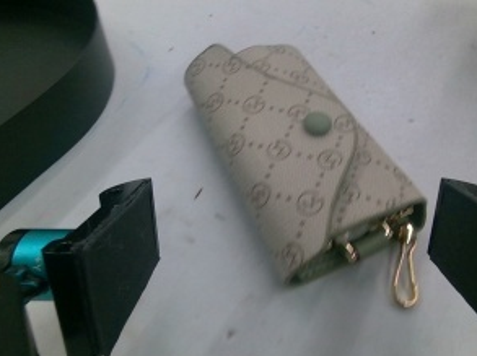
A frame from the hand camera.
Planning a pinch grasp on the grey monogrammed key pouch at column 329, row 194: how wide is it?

5.0 cm

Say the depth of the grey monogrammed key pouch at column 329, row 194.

11.5 cm

